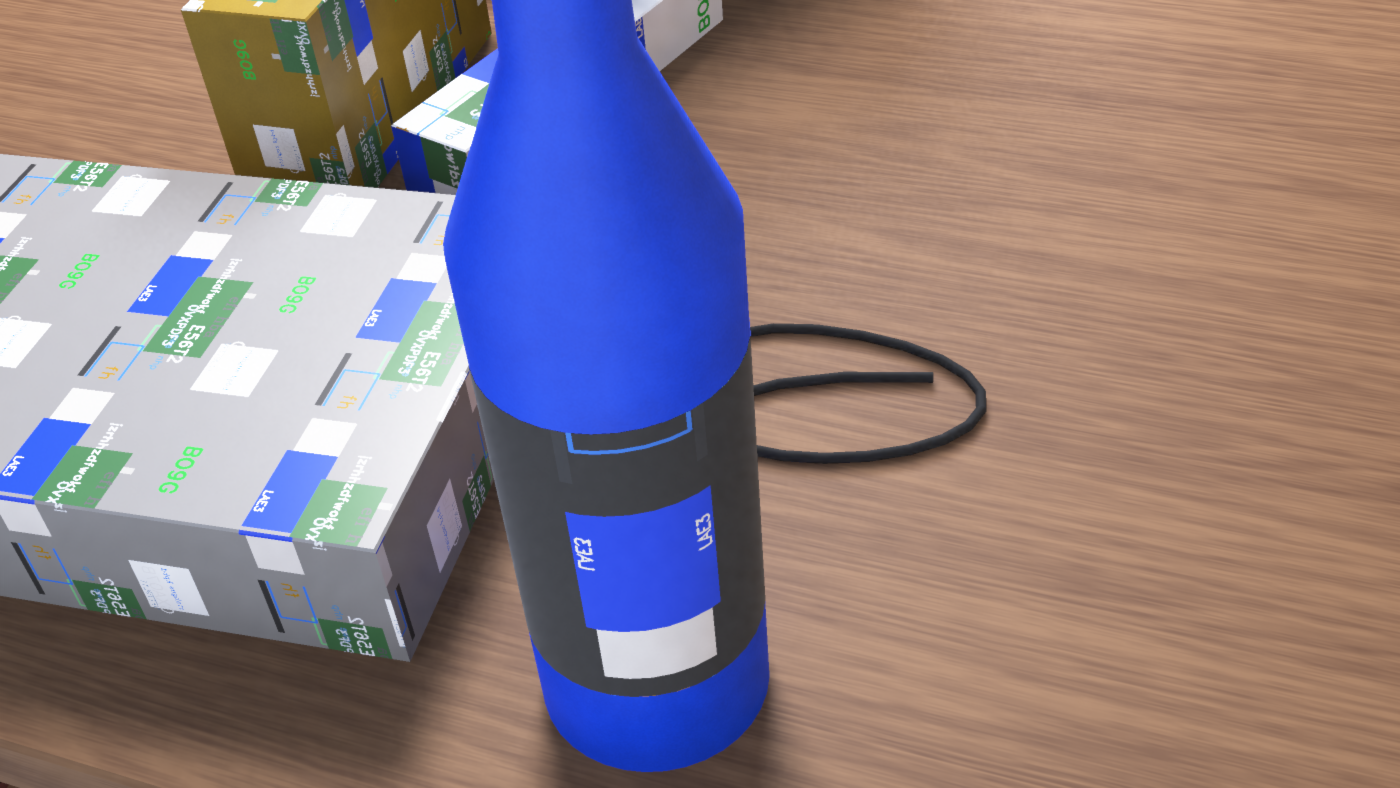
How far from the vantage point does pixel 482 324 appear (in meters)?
0.372

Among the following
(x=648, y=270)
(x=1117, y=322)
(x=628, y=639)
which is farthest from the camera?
(x=1117, y=322)

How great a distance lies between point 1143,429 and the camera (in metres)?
0.580

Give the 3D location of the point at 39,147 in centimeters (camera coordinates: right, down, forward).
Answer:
(-33.6, -12.6, 77.9)

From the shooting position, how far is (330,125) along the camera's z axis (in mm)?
683

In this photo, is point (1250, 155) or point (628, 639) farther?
point (1250, 155)

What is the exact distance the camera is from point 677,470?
0.397 m

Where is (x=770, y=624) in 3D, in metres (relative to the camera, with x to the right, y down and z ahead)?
(0.024, 0.079, 0.524)

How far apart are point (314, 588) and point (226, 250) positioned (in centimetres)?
16.8

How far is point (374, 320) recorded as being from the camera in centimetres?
56.7

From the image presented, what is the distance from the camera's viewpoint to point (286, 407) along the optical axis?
0.535 meters

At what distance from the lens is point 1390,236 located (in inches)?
25.80

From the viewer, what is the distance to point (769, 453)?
57.9 centimetres

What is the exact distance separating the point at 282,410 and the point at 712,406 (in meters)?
0.206

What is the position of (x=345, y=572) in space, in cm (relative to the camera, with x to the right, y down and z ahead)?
(-11.5, 5.8, 49.4)

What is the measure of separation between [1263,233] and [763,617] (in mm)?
322

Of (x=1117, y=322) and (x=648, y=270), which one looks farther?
(x=1117, y=322)

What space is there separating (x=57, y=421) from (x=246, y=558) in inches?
3.76

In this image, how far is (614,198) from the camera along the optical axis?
34.9cm

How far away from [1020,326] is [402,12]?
33.0 cm

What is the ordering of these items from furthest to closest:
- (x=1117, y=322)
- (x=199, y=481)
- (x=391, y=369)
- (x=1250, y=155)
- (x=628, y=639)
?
(x=1250, y=155) > (x=1117, y=322) > (x=391, y=369) > (x=199, y=481) > (x=628, y=639)

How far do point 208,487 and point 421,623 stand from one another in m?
0.085

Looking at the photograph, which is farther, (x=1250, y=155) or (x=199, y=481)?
(x=1250, y=155)
